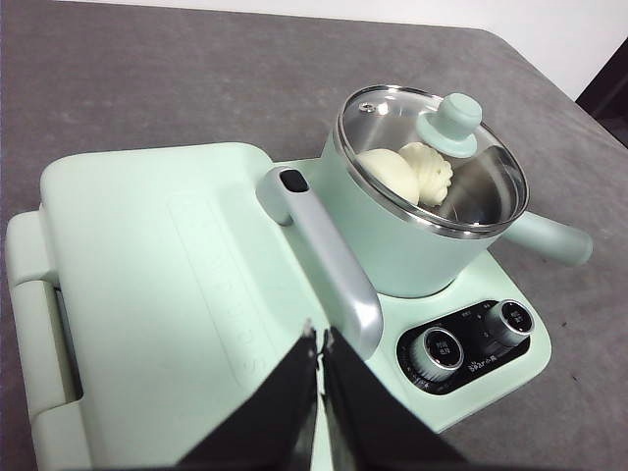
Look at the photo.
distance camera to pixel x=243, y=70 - 59.5 cm.
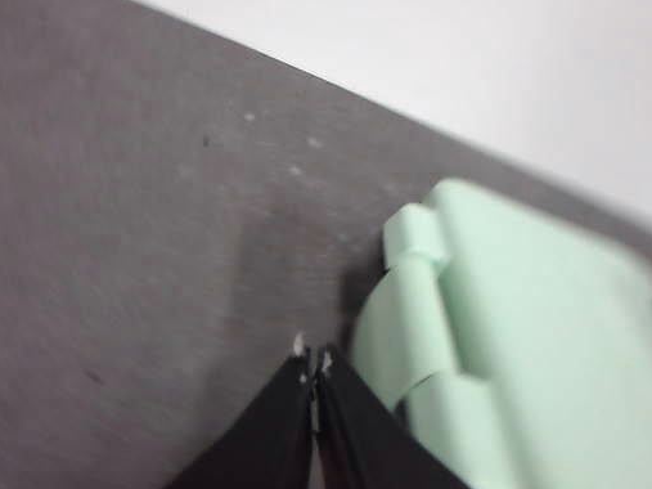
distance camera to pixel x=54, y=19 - 50.2 cm.
